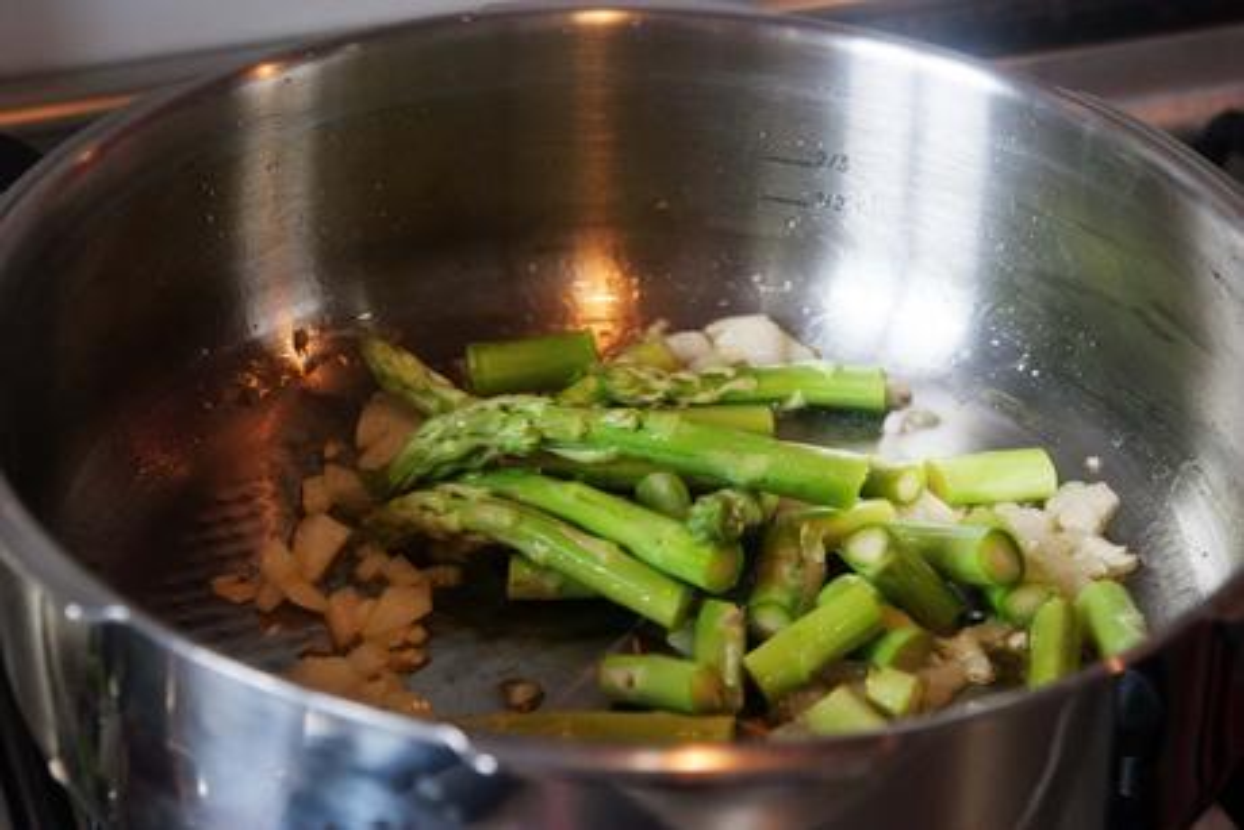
Operator: Find the depth of the asparagus spear at <626, 439>. I need it in inches. No need to be exact.
Robot: 20 inches
Operator: How long do you think the asparagus spear at <626, 439> is in inches? No need to be exact.
Robot: 3 inches
